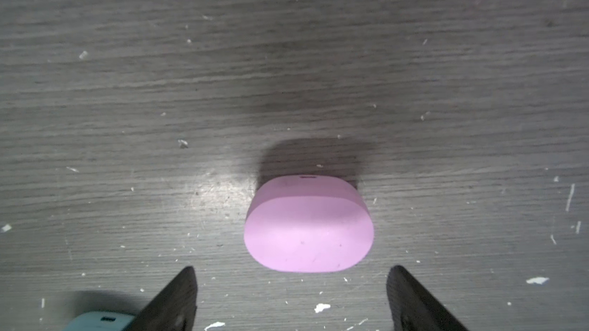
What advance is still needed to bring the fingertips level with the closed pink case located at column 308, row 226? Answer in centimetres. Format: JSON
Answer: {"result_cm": 1.5}
